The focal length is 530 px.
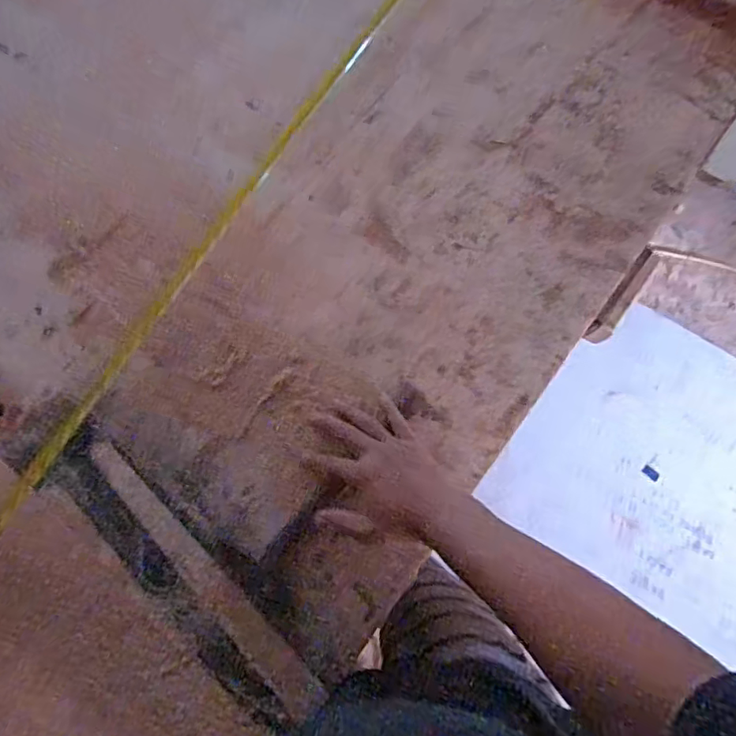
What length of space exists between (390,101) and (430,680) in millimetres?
712

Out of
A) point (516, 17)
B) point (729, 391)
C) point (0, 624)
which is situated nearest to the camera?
point (0, 624)

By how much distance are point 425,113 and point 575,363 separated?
870 mm

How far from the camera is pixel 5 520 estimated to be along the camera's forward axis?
558 millimetres

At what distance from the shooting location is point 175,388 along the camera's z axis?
63.3 centimetres

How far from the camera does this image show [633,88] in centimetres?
78.8

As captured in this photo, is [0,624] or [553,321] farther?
[553,321]

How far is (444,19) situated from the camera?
763mm

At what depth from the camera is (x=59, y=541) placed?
1.885ft

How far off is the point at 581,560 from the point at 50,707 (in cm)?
114.6

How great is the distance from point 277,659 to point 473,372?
37.8 cm

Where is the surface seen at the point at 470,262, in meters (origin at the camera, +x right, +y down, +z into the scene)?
(0.129, -0.138, 0.696)

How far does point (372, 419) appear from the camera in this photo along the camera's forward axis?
61.8 cm

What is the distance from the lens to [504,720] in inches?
20.93

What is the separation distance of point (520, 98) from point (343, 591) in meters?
0.68

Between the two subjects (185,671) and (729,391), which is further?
(729,391)

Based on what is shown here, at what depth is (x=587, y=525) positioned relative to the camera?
1375 mm

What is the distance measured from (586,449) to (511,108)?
3.054 ft

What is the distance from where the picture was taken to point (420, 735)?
1.793 feet

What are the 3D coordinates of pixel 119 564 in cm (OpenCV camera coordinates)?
(-27.4, 21.4, 58.6)

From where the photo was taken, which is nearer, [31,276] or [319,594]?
[319,594]

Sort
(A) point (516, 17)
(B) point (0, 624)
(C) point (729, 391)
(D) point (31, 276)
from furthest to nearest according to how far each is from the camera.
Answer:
(C) point (729, 391) > (A) point (516, 17) > (D) point (31, 276) > (B) point (0, 624)

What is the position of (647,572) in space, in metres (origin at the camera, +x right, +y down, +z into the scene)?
(0.635, 0.463, 1.362)
